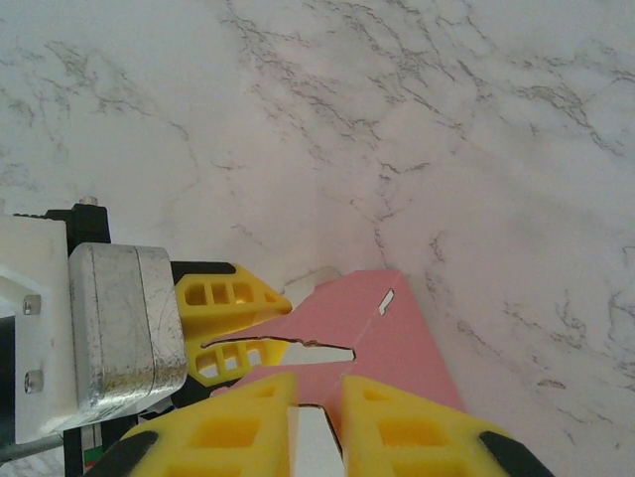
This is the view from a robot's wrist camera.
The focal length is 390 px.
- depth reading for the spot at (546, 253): 22.3 cm
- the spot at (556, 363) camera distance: 22.6 cm
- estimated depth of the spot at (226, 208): 26.3 cm
